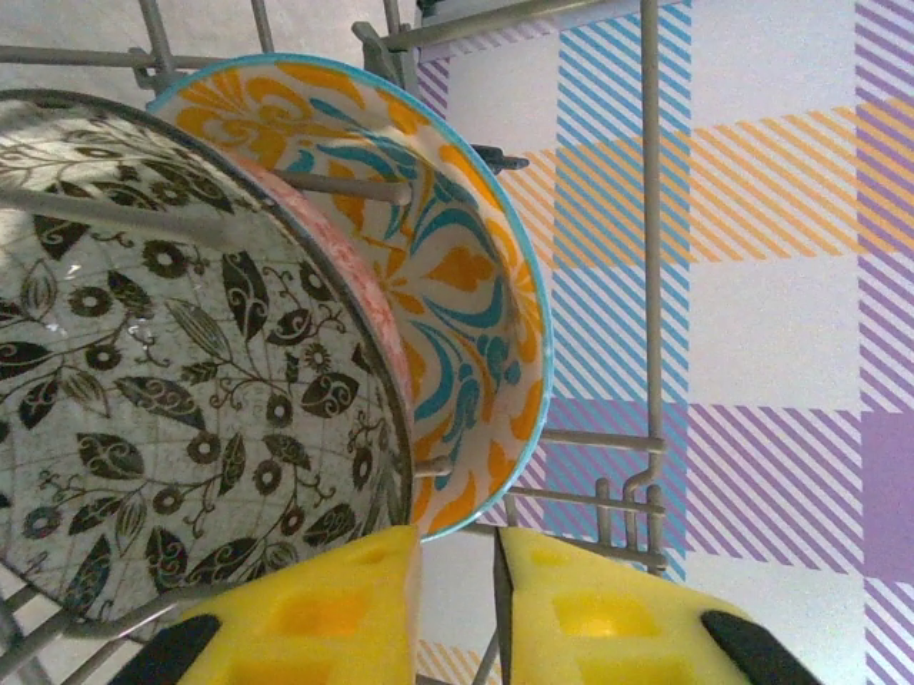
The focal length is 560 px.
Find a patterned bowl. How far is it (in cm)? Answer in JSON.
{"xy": [452, 257], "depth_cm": 15.5}
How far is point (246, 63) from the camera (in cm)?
11.0
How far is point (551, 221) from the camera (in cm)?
38.8
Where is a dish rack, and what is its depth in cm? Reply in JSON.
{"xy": [389, 53], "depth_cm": 18.2}
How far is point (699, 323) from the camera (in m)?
0.34
